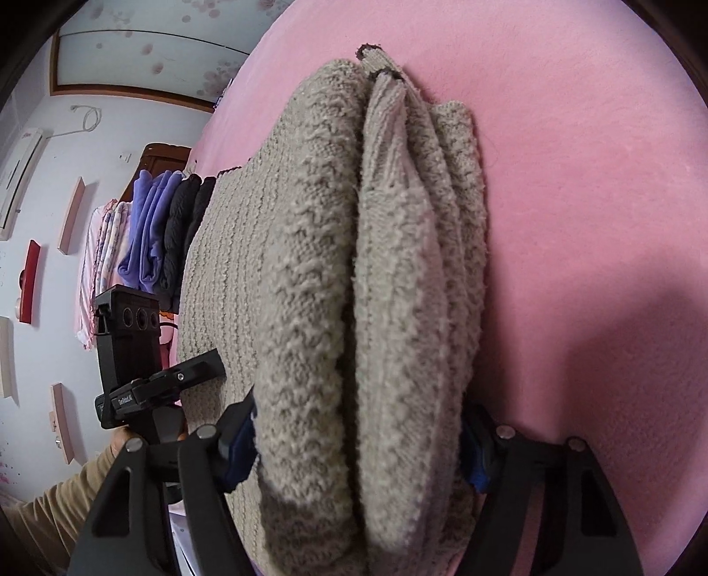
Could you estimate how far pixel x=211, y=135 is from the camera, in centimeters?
84.7 centimeters
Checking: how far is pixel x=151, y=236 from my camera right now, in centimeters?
40.1 centimeters
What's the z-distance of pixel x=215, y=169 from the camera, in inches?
19.4 inches
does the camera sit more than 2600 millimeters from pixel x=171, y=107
No
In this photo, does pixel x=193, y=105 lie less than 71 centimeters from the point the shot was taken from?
No
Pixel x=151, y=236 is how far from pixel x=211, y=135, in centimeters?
74.9 centimeters
